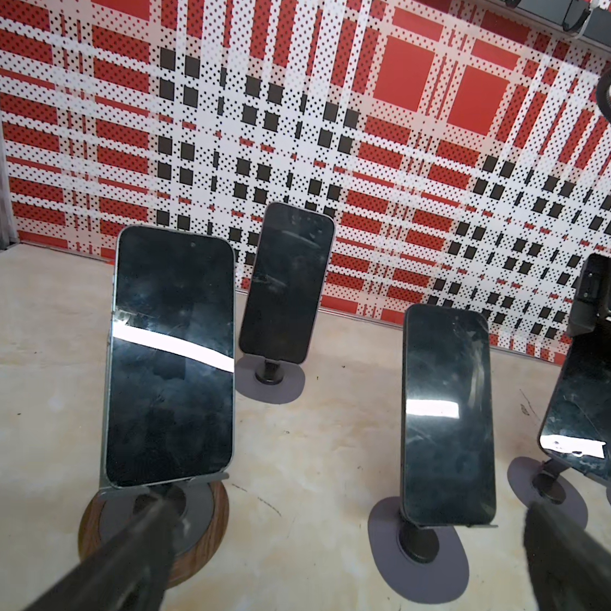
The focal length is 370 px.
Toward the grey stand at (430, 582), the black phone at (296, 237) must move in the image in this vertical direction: down.
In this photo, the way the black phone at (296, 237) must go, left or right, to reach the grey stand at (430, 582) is right.
